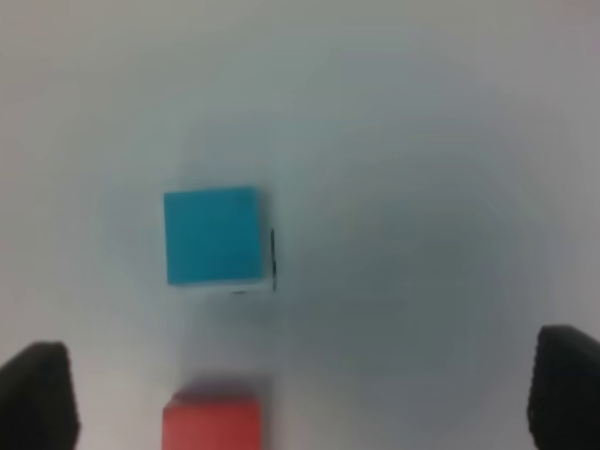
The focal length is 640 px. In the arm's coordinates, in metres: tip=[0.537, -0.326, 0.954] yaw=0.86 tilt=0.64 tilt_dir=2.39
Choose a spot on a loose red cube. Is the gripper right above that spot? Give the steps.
Loose red cube: at (212, 426)
Spot straight below the gripper: (255, 363)
Offset right in the picture ≈ -0.019 m
Offset up in the picture ≈ -0.023 m
Picture right, in the arm's axes = (cos(yaw), sin(yaw)) = (cos(0.86), sin(0.86)) = (0.652, 0.758)
Picture up, in the arm's axes = (-sin(yaw), cos(yaw)) = (-0.758, 0.652)
Move = offset right × picture right + offset up × picture up = -0.019 × (0.652, 0.758) + (-0.023) × (-0.758, 0.652) = (0.005, -0.029) m
New position = tip + move = (0.537, -0.326) + (0.005, -0.029) = (0.542, -0.355) m
Length of the move = √(0.005² + (-0.029)²) = 0.029 m
Lined up (within 0.02 m)? 0.029 ≥ 0.02, so no
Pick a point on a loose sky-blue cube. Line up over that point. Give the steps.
Loose sky-blue cube: at (212, 235)
Spot straight below the gripper: (255, 363)
Offset right in the picture ≈ -0.020 m
Offset up in the picture ≈ 0.053 m
Picture right, in the arm's axes = (cos(yaw), sin(yaw)) = (cos(0.86), sin(0.86)) = (0.652, 0.758)
Picture up, in the arm's axes = (-sin(yaw), cos(yaw)) = (-0.758, 0.652)
Move = offset right × picture right + offset up × picture up = -0.020 × (0.652, 0.758) + 0.053 × (-0.758, 0.652) = (-0.053, 0.019) m
New position = tip + move = (0.537, -0.326) + (-0.053, 0.019) = (0.484, -0.307) m
Length of the move = √((-0.053)² + 0.019²) = 0.056 m
Lined up before moving (within 0.02 m)? 0.056 ≥ 0.02, so no
